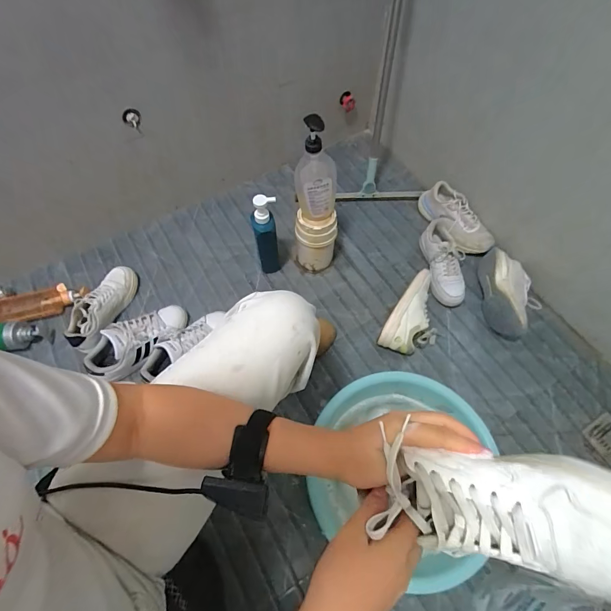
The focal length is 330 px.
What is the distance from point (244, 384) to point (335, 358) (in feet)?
1.545

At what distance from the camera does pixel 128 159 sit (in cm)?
88.1

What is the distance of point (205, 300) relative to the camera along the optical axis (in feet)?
2.917

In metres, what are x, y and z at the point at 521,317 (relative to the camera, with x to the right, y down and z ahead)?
(0.528, 0.029, 0.816)

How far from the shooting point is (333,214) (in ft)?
2.666

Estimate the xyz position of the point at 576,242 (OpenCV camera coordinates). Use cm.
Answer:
(64.0, -14.8, 78.9)

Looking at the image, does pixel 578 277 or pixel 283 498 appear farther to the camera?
pixel 578 277

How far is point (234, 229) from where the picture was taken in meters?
0.987

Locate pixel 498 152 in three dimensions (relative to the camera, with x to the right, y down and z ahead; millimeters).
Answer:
(476, -376, 822)

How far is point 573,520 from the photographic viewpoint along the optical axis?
0.742ft

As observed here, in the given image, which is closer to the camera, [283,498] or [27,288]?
[283,498]

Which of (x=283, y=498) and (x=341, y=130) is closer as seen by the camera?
(x=283, y=498)

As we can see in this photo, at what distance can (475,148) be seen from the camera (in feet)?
2.788

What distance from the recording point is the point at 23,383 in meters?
0.247

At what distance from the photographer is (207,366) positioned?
39.2cm

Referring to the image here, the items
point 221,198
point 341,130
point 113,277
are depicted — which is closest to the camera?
point 113,277

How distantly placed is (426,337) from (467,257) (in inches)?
11.43

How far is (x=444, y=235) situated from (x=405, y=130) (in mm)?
321

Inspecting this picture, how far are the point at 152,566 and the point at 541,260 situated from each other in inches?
40.45

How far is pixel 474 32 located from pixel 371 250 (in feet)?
1.693

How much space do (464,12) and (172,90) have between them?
0.634 m

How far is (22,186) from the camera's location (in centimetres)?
86.9

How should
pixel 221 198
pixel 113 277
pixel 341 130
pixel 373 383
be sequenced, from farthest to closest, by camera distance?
1. pixel 341 130
2. pixel 221 198
3. pixel 113 277
4. pixel 373 383
